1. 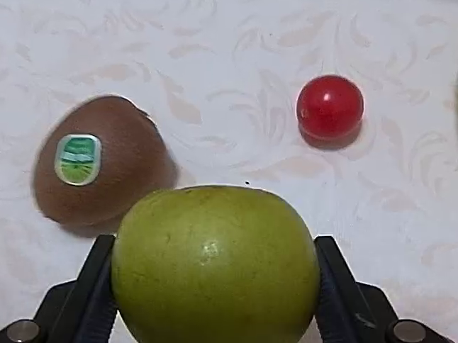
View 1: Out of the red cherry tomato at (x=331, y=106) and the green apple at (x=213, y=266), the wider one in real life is the green apple.
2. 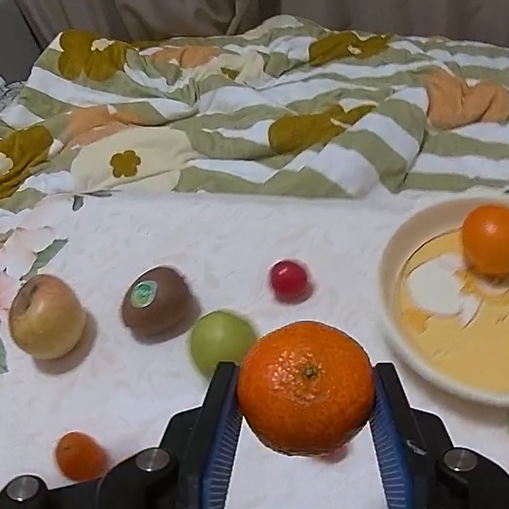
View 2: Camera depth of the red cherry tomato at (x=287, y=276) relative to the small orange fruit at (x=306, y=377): farther.
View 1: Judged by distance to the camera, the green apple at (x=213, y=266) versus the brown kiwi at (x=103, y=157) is closer.
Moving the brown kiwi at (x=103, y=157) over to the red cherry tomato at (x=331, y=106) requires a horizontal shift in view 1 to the right.
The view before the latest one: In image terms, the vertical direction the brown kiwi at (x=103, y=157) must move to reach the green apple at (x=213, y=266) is down.
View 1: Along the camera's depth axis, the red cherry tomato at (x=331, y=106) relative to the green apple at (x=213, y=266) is farther.
